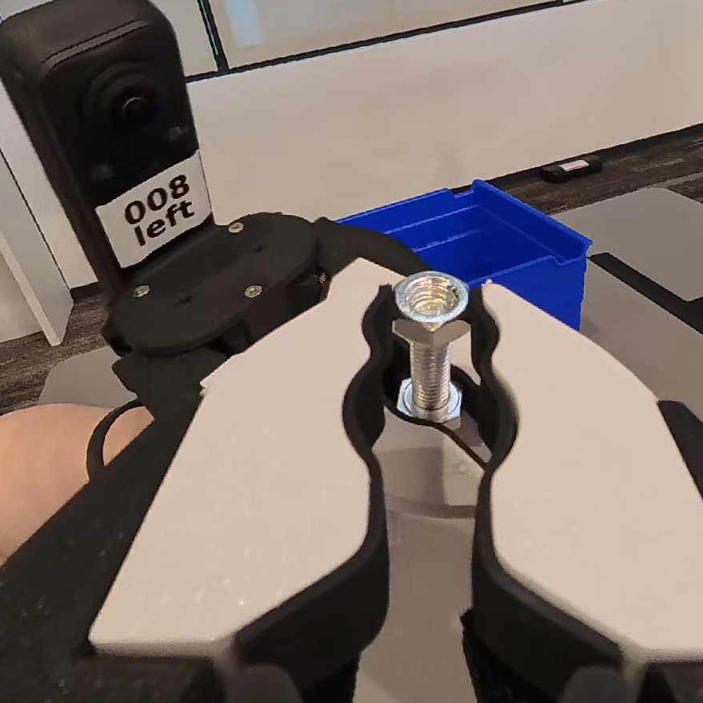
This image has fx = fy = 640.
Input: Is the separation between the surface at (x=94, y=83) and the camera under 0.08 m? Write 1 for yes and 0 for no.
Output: 0
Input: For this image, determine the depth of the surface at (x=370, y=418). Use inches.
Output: 4 in
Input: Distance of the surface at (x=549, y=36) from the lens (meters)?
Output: 2.84 m
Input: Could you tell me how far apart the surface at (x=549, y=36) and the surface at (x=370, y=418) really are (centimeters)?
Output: 325 cm
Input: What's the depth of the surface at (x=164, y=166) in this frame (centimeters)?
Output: 21 cm
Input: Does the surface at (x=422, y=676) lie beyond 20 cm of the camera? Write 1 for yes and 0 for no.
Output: 1
